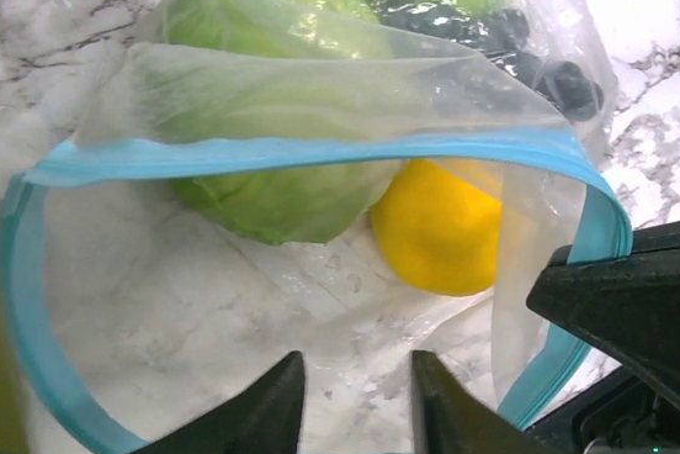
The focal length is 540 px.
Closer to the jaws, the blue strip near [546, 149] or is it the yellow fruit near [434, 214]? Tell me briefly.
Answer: closer: the blue strip
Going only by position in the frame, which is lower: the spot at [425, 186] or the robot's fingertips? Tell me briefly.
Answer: The robot's fingertips are lower in the frame.
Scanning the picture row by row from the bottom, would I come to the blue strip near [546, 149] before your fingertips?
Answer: no
